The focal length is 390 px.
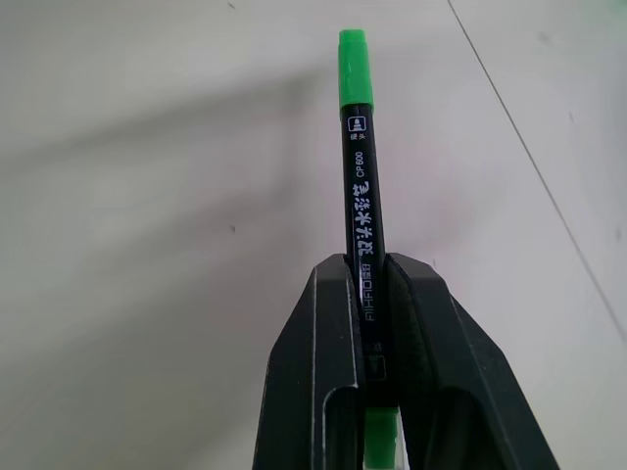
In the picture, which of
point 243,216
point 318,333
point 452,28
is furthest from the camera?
point 452,28

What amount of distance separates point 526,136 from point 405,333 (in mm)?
200

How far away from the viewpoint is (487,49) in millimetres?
227

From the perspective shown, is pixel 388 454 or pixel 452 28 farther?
pixel 452 28

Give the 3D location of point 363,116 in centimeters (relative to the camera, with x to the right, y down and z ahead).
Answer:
(1.5, -3.2, 10.5)

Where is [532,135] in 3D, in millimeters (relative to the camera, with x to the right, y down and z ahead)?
(131, -58, 223)

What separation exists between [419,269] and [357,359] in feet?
0.09

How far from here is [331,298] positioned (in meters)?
0.07

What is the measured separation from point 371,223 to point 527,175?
163 mm

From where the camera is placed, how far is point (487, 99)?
0.712 feet

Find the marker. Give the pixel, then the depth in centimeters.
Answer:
[360, 187], 9.7 centimeters

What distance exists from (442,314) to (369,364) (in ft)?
0.07

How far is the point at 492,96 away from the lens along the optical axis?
0.22 m

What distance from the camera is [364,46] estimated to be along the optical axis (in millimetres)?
115

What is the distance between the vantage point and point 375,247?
91 mm

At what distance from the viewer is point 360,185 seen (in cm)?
9.7

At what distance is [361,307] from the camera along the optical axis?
0.09m

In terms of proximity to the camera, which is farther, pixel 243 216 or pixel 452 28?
pixel 452 28
